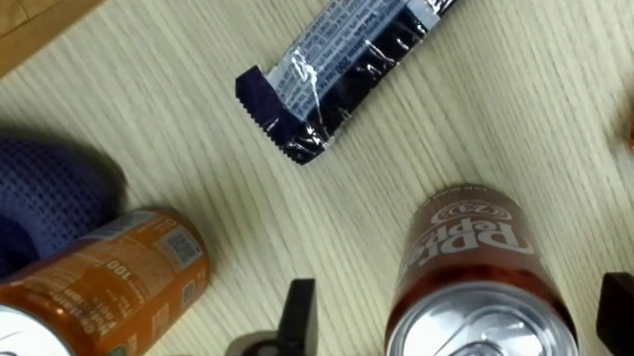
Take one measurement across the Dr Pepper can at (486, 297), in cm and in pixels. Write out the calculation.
Actual span ≈ 4.6 cm
Edges: (393, 304), (559, 293)
Apparent span = √((559 − 393)² + (304 − 293)²) = 166 px
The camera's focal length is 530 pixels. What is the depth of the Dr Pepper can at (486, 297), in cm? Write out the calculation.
Distance from the camera = focal length × actual span ÷ apparent span = 530 × 4.6 ÷ 166 = 14.7 cm
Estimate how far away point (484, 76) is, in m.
0.220
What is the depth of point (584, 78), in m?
0.214
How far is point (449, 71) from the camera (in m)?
0.221
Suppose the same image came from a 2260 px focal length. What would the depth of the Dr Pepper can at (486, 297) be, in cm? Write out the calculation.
Distance from the camera = focal length × actual span ÷ apparent span = 2260 × 4.6 ÷ 166 = 62.6 cm
